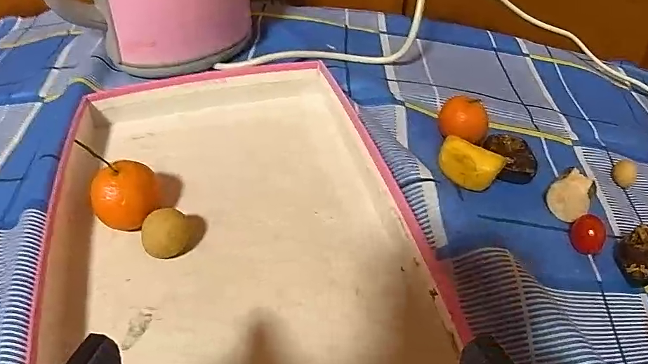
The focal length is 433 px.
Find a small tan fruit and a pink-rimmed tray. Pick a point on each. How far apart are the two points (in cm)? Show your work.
Small tan fruit: at (164, 231), depth ≈ 21.6 cm
Pink-rimmed tray: at (416, 239), depth ≈ 20.6 cm
Offset across the image ≈ 12.7 cm
Depth offset = 21.6 − 20.6 = 1.0 cm
Distance = √(offset across the image² + depth offset²) = √(12.7² + 1.0²) = 12.7 cm
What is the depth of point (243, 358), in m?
0.189
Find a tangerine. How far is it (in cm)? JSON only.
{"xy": [124, 195], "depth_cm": 22.2}
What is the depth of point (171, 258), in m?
0.227
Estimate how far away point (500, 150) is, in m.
0.276
